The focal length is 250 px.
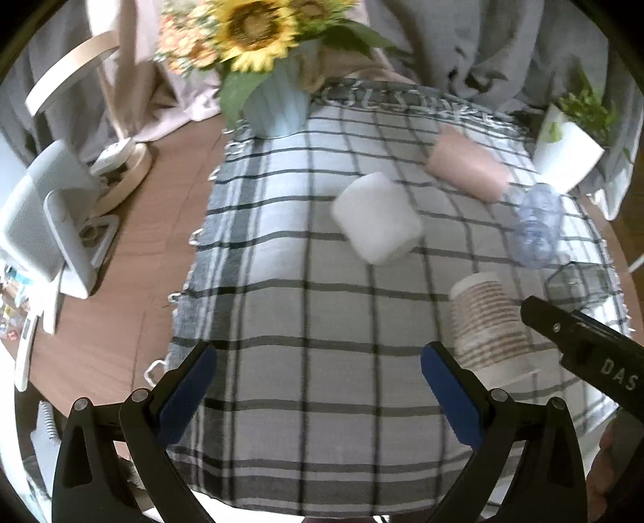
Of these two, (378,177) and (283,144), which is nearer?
(378,177)

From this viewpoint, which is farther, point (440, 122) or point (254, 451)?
point (440, 122)

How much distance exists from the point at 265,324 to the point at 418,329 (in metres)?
0.134

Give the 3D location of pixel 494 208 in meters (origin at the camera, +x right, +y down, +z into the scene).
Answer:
(0.239, -0.087, 0.267)

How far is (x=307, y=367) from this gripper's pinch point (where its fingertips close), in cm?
7.5

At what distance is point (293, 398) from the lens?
0.589 feet

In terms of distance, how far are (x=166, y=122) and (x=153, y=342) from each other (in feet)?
1.574

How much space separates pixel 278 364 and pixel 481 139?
512mm

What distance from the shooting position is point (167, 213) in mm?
287

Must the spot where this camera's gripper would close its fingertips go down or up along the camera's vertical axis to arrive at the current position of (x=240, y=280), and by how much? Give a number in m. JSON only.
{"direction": "up", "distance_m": 0.027}

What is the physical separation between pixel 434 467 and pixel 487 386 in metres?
0.090

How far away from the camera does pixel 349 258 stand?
237mm

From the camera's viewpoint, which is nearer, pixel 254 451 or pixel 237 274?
pixel 254 451

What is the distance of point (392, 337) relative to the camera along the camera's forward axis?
20.1 cm

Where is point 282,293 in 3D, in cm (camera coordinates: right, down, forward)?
(-3.3, 1.9, 22.2)

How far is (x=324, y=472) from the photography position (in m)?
0.149

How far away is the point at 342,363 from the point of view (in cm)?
19.2

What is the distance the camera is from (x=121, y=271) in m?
0.247

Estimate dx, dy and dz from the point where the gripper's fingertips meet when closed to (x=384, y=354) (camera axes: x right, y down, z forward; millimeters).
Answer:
(54, 34, 64)

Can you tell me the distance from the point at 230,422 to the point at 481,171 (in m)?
0.372

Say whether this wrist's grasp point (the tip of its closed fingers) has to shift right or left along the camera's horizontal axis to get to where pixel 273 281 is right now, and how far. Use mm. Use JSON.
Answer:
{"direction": "left", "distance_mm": 42}

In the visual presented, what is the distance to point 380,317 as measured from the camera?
0.209 metres

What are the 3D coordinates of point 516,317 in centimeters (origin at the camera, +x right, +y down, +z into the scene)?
(15.3, 3.5, 14.4)

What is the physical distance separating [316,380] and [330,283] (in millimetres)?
88

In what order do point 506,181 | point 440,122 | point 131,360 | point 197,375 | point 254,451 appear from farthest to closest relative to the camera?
point 440,122
point 506,181
point 131,360
point 254,451
point 197,375

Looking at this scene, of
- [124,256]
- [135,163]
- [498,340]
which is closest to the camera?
[498,340]

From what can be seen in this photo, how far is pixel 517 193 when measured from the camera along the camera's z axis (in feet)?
0.935
